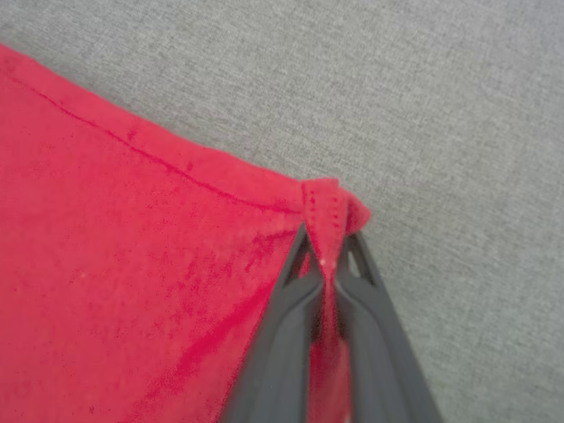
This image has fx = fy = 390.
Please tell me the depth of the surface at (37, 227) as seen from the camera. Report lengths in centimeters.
The camera is 14.6 cm from the surface at (37, 227).
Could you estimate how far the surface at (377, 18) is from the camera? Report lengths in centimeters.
Close to 17.1 cm.
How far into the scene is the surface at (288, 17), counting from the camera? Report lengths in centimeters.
About 17.0 cm from the camera.
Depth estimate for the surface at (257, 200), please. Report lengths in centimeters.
Somewhere near 14.4 cm.
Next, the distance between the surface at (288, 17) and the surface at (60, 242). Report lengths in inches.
Close to 5.2 in.
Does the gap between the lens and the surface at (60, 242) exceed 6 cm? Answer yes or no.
Yes.
